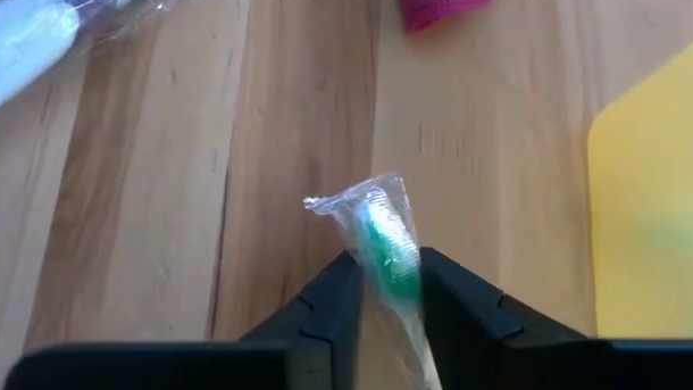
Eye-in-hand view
Question: Tell me how far it is between the surface at (x=192, y=63) and the surface at (x=424, y=342).
Answer: 0.105 m

Question: Let me know the depth of the surface at (x=614, y=9).
Answer: 0.139 m

Question: How much distance separates the camera from the surface at (x=464, y=381)?
Answer: 0.070 m

Question: The surface at (x=25, y=189) to the surface at (x=614, y=9), how far?
Answer: 0.207 m

